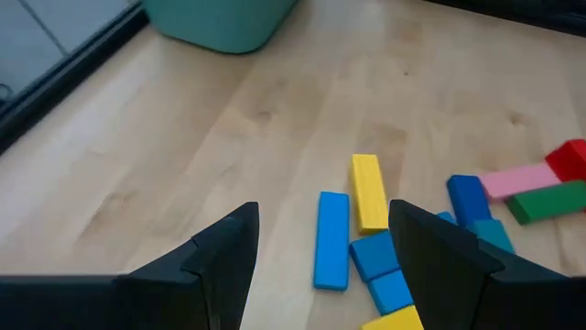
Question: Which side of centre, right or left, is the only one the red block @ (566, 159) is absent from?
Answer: left

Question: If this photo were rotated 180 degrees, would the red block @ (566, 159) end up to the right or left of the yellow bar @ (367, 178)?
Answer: left

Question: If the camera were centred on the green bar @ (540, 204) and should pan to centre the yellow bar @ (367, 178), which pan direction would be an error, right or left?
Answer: right

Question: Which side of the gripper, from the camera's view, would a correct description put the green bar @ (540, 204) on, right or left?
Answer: right

